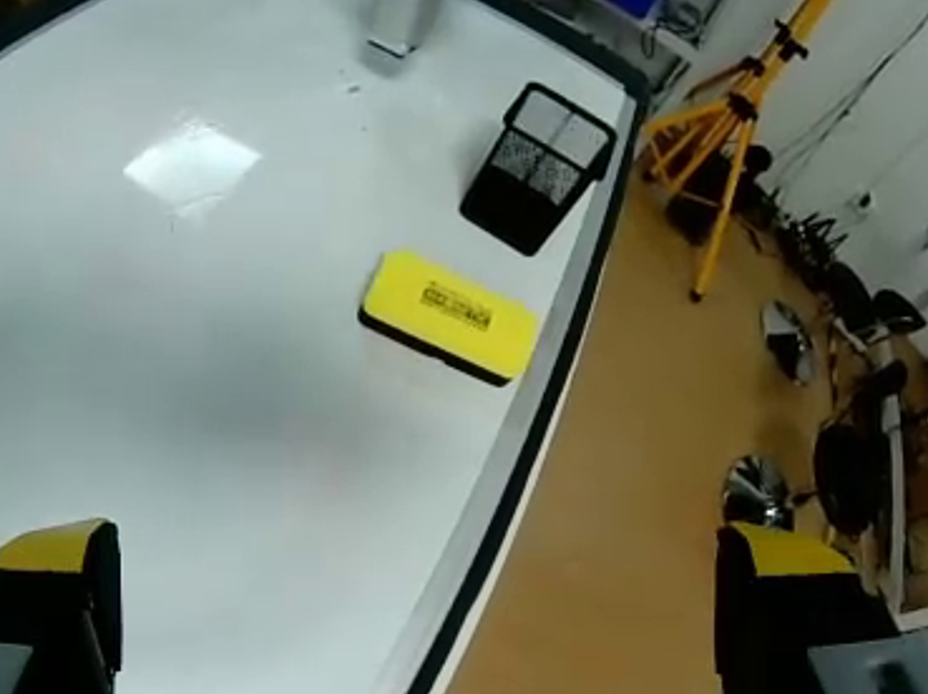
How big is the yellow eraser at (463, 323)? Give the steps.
Actual span ≈ 10.8 cm
Edge pixels: (374, 283), (529, 354)
Span in the image = √((529 - 374)² + (354 - 283)²) = 170 px
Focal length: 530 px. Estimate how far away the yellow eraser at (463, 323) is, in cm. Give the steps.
Depth = focal length · actual span / span in the image = 530 · 10.8 / 170 = 33.7 cm
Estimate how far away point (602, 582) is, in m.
1.082
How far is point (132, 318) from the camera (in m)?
0.290
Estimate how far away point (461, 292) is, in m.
0.340
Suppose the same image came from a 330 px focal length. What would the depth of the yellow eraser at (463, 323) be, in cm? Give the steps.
Depth = focal length · actual span / span in the image = 330 · 10.8 / 170 = 21.0 cm
